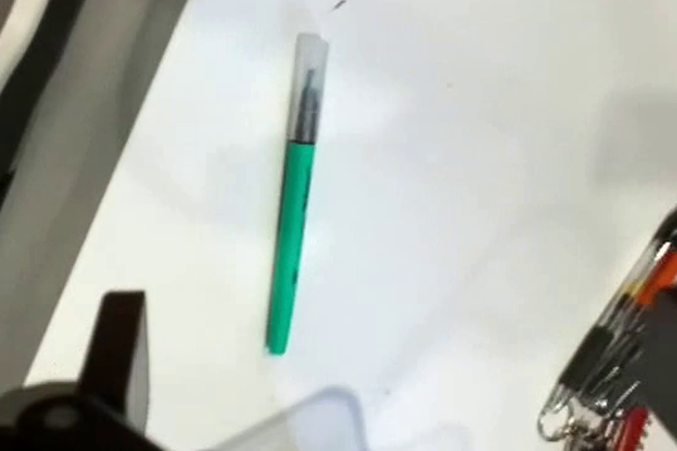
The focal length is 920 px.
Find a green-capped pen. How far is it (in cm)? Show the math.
Pixel: (308, 48)
Endpoints: (280, 353), (313, 34)
Apparent span = sqrt((313 - 280)^2 + (353 - 34)^2) = 321 px
Actual span ≈ 13.6 cm
Depth = focal length * actual span / apparent span = 920 * 13.6 / 321 = 39.0 cm
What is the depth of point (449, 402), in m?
0.468
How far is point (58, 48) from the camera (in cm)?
56.1
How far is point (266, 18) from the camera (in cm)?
36.7
